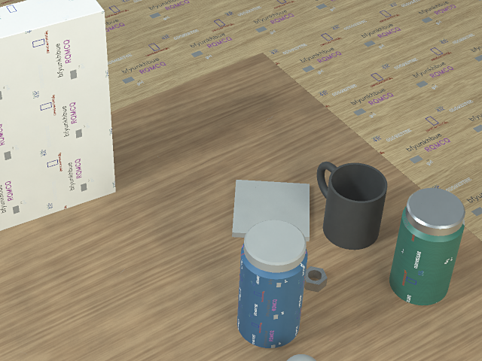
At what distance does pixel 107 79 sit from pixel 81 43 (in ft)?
0.214

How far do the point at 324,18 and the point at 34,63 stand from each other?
64.45 inches

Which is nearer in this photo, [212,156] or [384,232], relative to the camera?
[384,232]

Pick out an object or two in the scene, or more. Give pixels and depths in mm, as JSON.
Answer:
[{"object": "jar", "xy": [271, 283], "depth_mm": 1075}, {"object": "mug", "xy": [349, 214], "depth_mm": 1230}]

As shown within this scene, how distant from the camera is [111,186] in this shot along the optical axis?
51.80 inches

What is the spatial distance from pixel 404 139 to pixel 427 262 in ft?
4.018

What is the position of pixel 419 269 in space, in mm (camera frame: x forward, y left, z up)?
(1162, -198, -99)

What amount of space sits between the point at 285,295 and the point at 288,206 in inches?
9.23

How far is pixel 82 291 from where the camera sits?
120.5 cm

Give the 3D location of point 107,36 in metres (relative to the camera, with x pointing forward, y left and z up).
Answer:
(2.595, 0.330, 0.356)

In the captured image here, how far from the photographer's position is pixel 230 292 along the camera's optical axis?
47.75 inches

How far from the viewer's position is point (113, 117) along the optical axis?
4.700 feet

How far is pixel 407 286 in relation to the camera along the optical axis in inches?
46.78

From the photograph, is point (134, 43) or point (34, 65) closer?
point (34, 65)

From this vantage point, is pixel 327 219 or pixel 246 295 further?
pixel 327 219

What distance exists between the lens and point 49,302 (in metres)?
1.191

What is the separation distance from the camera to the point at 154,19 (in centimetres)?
265.4

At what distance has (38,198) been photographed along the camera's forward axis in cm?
126.7
